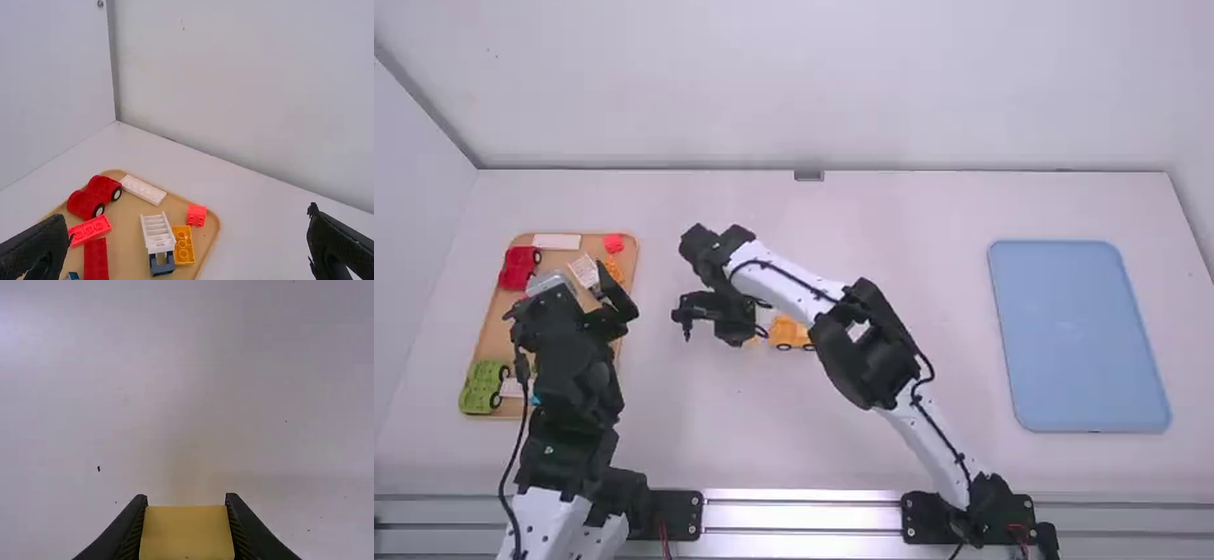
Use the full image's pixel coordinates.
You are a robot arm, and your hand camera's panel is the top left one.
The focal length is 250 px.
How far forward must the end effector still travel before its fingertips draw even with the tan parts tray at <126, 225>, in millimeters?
243 mm
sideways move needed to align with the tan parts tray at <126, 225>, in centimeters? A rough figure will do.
left 11 cm
